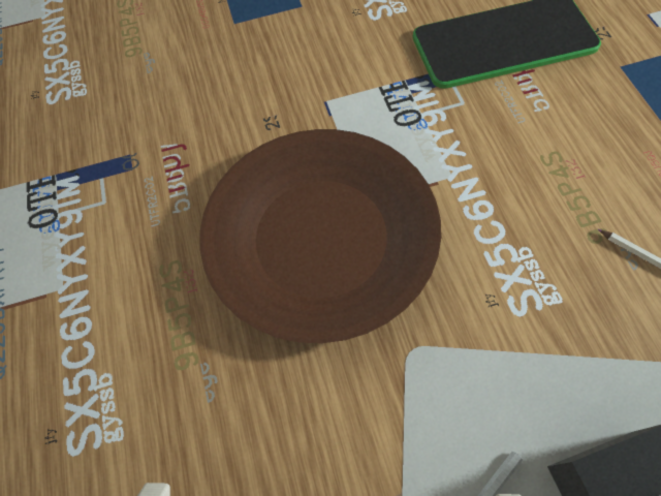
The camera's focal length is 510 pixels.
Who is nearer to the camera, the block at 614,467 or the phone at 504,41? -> Closer: the block
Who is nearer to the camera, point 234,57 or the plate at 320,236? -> Closer: the plate at 320,236
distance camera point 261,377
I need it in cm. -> Looks like 36.2 centimeters.
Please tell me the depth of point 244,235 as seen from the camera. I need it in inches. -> Looks like 15.9 inches.
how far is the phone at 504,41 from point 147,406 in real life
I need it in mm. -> 435 millimeters
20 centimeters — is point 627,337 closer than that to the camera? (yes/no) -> no
